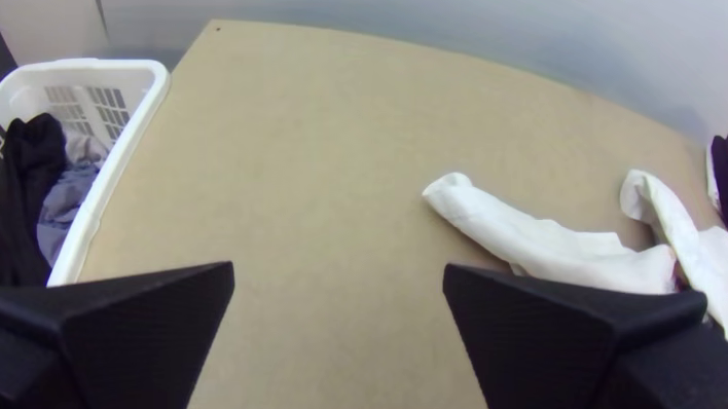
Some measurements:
What's the distance to the spot at 549,391 from the camera position (millimetres)? Reply in plain English. I'd estimate 58 mm.
Along the optical axis, what's the offset from the spot at 210,85 to the spot at 289,2 (millimetres)? Reply in plain English. The gap is 170 mm.
In terms of distance from the camera, does the spot at 213,232 exceed the spot at 347,374? Yes
Is the spot at 290,239 located more distant from the camera compared to the spot at 545,13? No
Kindly provide the distance between the spot at 290,239 and the spot at 545,13. Answer in millimetres. Reply in plain English. Close to 559 mm.
Taking depth into account, what's the distance between the spot at 210,85 and the spot at 289,2 (millimetres)? Reply in plain English. Looks like 281 mm.
